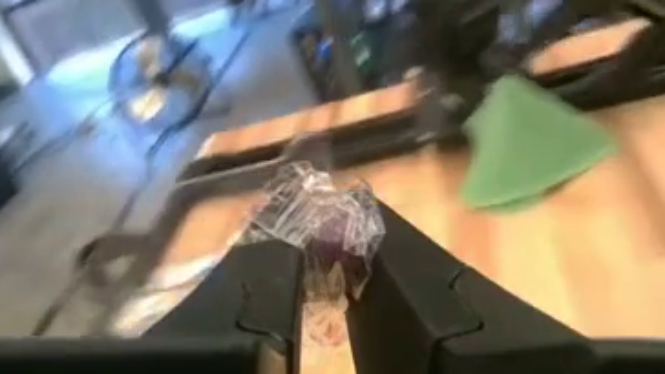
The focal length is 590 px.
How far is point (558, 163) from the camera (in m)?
0.51
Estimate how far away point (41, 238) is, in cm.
303.5
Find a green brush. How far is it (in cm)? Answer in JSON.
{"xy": [539, 143], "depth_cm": 51.0}
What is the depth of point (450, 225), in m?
0.52
